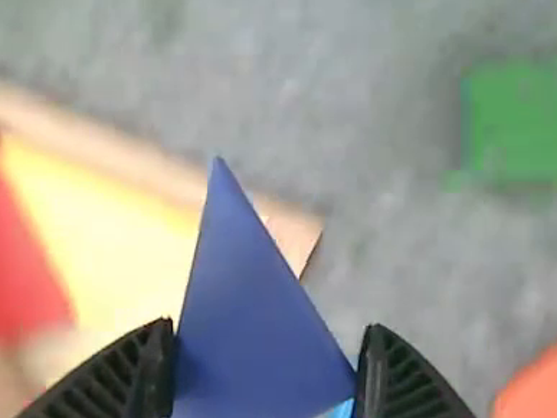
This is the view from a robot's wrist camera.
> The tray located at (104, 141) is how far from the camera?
about 20.7 cm
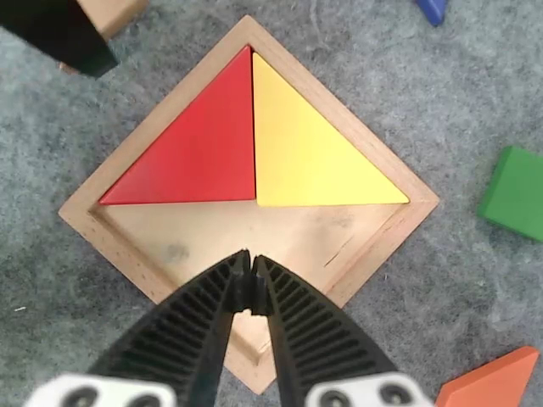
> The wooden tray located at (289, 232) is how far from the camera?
about 17.9 cm
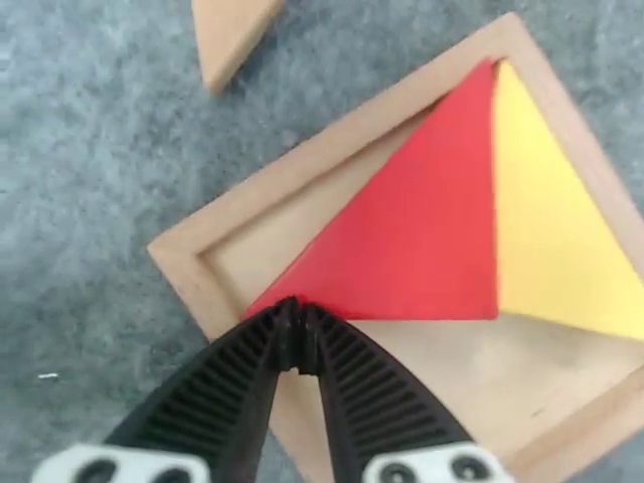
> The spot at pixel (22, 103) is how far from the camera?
about 12.8 cm
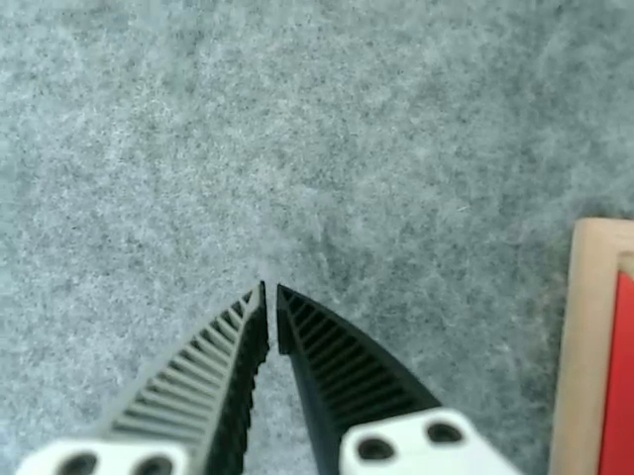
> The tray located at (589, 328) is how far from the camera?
about 14.4 cm
